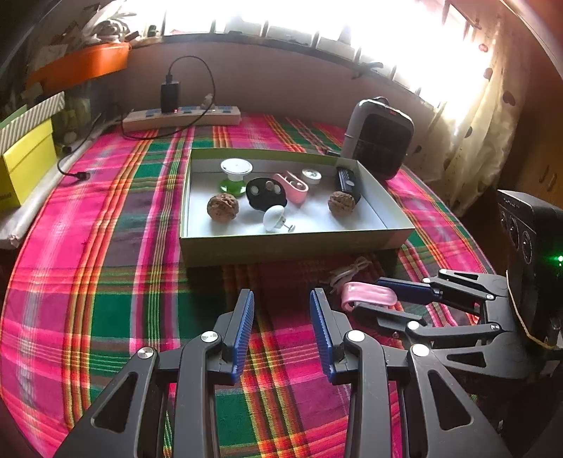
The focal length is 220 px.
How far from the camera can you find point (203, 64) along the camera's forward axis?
393mm

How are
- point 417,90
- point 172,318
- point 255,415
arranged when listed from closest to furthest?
1. point 255,415
2. point 172,318
3. point 417,90

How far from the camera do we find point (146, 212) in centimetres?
19.3

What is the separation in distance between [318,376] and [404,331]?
0.216 feet

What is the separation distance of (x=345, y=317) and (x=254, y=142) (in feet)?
1.12

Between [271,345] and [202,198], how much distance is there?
16.4 cm

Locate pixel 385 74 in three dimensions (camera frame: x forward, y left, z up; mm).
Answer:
(489, -334, 530)

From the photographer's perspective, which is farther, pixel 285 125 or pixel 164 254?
pixel 285 125

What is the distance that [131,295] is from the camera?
0.13 m

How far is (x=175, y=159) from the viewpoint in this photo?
268mm

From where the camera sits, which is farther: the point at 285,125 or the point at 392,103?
the point at 392,103

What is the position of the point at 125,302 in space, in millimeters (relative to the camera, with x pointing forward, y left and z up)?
(129, 119, -48)

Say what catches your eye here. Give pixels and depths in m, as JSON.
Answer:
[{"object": "pink case", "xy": [369, 297], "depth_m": 0.156}]

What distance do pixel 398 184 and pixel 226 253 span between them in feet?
1.23

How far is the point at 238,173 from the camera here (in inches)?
8.34

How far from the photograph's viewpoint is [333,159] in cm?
29.1

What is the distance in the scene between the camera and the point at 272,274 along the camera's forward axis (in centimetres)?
17.9

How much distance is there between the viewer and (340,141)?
481mm
